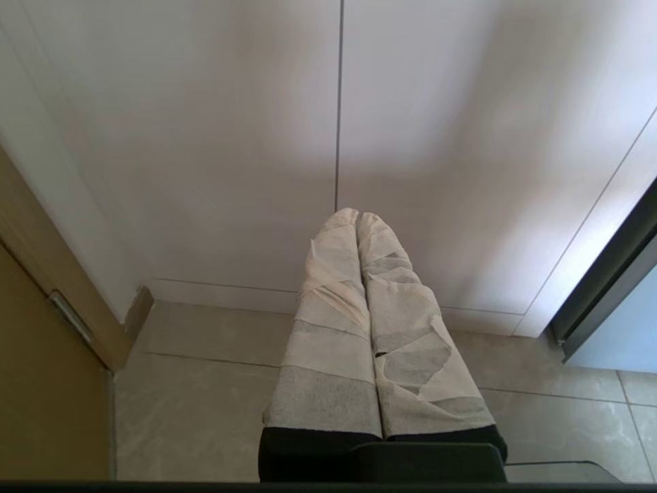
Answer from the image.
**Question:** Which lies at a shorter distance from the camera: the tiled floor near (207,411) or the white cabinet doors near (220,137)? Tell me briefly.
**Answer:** Looks like the white cabinet doors.

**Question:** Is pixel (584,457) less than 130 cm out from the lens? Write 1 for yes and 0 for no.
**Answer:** 1

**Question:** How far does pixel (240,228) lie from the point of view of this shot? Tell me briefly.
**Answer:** About 94.4 cm from the camera.

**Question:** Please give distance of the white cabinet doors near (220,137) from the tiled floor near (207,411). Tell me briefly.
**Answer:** About 60.9 cm.

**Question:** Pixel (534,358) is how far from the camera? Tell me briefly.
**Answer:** Roughly 112.4 cm from the viewpoint.

